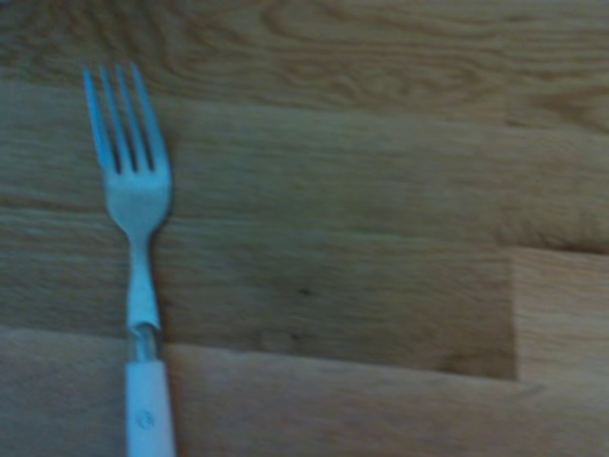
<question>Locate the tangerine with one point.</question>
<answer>can't see any tangerine</answer>
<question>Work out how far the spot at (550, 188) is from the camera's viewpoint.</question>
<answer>24.2 cm</answer>
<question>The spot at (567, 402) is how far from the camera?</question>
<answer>21.9 cm</answer>
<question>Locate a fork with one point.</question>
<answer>(136, 248)</answer>
